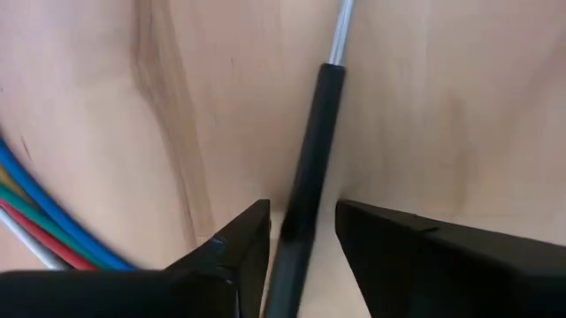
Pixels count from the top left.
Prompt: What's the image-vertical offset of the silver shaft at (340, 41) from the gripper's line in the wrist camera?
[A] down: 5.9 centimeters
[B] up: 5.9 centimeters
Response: [B] up: 5.9 centimeters

